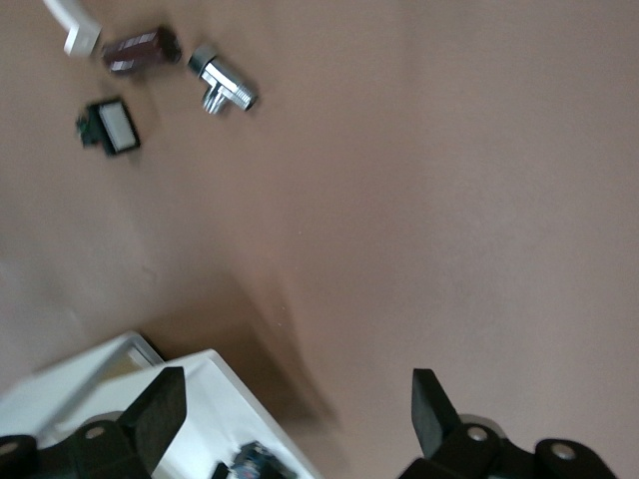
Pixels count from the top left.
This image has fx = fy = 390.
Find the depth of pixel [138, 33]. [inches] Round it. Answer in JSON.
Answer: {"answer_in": 13}
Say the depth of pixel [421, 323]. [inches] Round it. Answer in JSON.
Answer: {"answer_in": 15}
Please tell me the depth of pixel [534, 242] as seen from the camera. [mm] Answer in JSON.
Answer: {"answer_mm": 317}
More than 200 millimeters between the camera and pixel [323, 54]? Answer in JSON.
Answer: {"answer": true}
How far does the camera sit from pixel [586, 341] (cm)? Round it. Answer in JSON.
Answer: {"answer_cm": 34}
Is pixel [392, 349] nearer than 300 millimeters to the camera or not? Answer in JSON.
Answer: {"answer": false}
